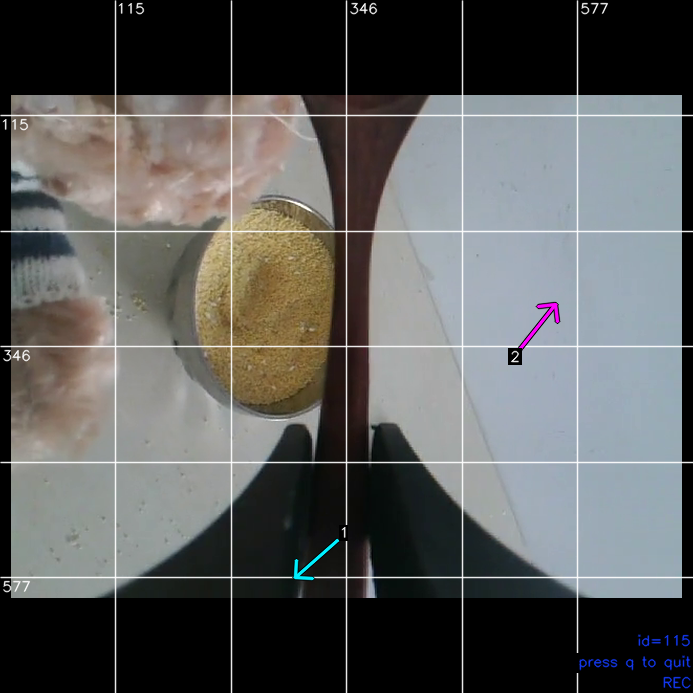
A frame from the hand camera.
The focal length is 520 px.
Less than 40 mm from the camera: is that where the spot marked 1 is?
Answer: Nope
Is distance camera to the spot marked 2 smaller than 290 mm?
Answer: Nope
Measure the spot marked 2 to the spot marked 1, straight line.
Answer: 460 mm
